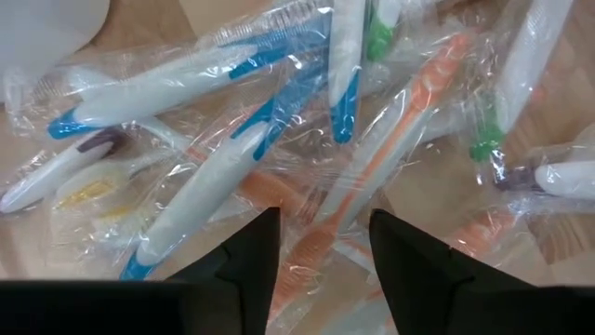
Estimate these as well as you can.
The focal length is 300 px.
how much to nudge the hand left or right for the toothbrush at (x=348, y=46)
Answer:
Should be 0.5 centimeters right.
